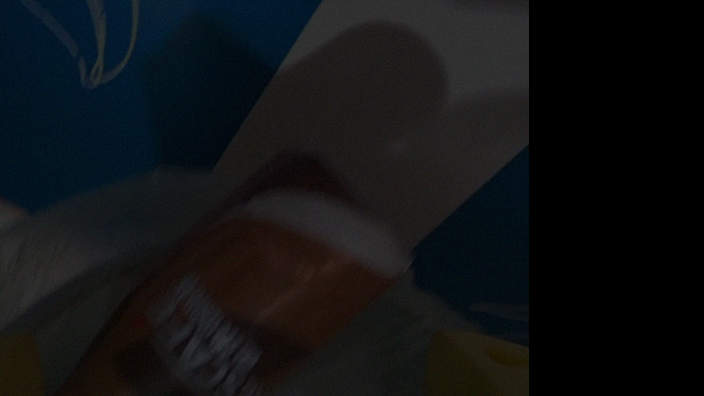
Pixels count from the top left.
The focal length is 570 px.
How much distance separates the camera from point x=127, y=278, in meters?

0.195 metres

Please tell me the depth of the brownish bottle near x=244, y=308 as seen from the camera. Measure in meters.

0.167 metres

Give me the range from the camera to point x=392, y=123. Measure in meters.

0.285 metres

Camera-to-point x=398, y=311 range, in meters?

0.264 metres

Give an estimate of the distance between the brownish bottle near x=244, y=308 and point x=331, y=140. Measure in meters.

0.150 metres

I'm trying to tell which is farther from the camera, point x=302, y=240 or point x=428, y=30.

point x=428, y=30

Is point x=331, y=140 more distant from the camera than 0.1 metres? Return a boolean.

true

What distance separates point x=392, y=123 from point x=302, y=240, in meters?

0.140 metres

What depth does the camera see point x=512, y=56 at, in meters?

0.254 metres

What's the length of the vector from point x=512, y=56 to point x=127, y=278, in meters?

0.190 metres

